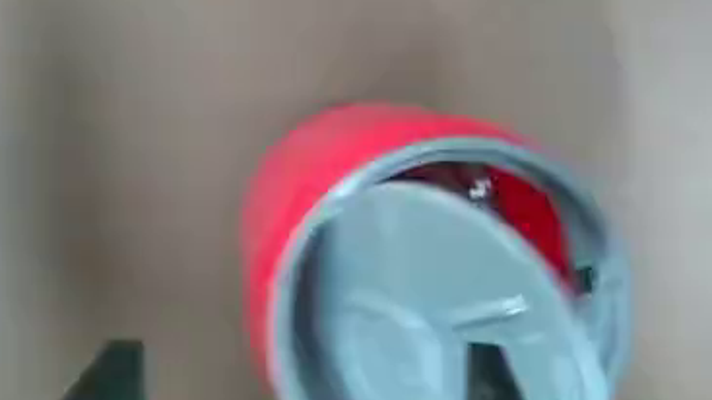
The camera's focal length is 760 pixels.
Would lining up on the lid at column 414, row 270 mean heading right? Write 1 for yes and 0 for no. 1
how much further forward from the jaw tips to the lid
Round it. about 17 cm
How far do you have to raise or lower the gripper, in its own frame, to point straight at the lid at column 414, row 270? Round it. down: 3 cm
